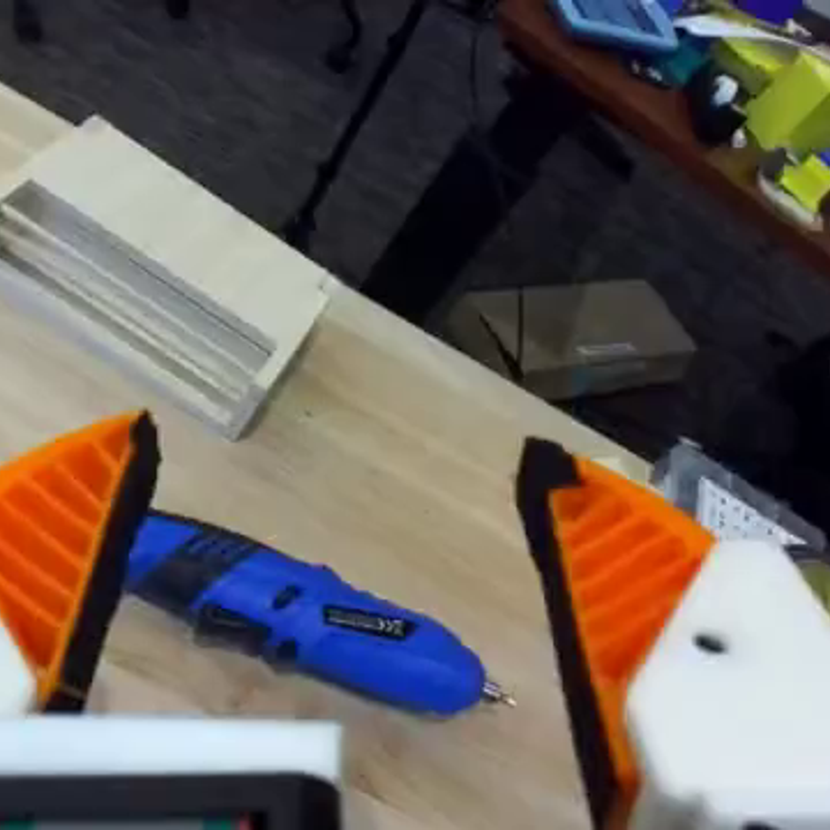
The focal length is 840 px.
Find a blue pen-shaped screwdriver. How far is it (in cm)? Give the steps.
Location: (303, 612)
Edges: (293, 670), (331, 571)
Size in pixels = √((331 − 293)² + (670 − 571)²) = 106 px
Actual size ≈ 5.1 cm
Distance from the camera = focal length × actual size / size in pixels = 840 × 5.1 / 106 = 40.4 cm
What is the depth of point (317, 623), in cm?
40.1
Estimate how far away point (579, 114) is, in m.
1.35
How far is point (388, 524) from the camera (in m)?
0.50
